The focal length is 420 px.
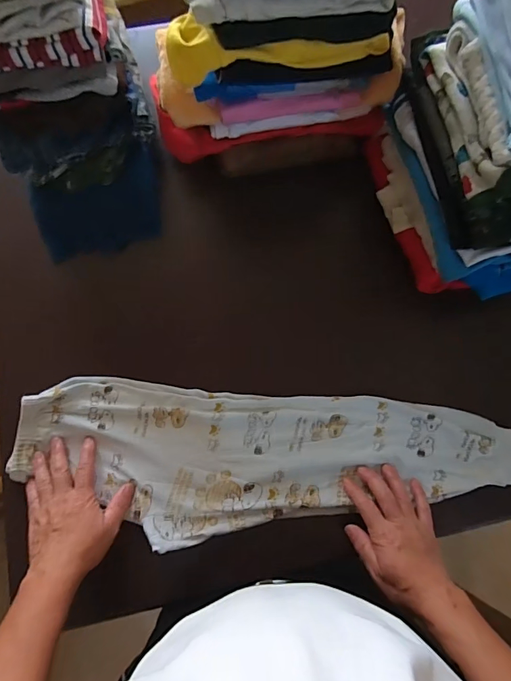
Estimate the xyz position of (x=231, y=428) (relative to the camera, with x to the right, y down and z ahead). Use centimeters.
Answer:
(-3.5, 13.1, 62.0)

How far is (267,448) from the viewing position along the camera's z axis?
61.4 cm

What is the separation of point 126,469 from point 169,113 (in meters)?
0.522

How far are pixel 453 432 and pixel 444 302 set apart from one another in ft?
0.999

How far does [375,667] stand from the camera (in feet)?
0.920

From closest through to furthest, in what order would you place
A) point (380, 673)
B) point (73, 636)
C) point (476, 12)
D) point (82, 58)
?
point (380, 673), point (476, 12), point (82, 58), point (73, 636)

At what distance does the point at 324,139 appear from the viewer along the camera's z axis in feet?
2.314

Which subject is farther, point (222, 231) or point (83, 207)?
point (222, 231)

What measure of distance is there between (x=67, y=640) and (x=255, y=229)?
82.4cm

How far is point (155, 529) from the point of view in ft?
1.896

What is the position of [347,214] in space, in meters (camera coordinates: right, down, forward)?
(0.196, -0.270, 0.882)

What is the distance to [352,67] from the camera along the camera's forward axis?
549 millimetres

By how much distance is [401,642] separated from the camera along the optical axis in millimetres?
318

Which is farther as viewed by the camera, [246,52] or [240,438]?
[240,438]

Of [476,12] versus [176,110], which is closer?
[476,12]

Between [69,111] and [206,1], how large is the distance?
0.255 m

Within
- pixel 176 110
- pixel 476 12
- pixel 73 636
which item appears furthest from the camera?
pixel 73 636

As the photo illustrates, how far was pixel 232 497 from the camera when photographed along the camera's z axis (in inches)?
23.53

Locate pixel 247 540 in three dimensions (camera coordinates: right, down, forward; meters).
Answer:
(-0.014, 0.343, 0.722)

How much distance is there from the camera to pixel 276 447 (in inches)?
24.21

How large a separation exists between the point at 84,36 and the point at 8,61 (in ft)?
0.324

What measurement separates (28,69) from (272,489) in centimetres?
64.5

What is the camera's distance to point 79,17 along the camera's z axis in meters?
0.499
